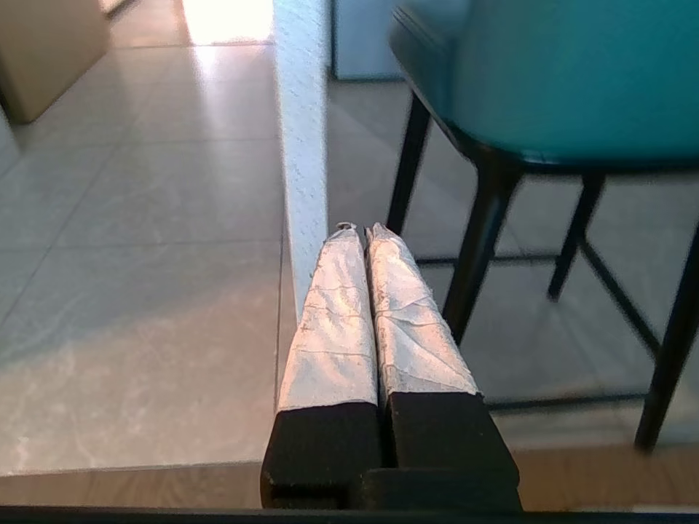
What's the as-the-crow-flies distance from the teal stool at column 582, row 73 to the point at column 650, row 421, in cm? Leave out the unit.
64.9
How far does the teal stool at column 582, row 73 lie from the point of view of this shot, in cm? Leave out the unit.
36.7
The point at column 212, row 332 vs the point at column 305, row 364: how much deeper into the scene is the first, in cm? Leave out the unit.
90.0
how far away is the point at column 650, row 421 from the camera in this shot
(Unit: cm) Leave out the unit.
77.7
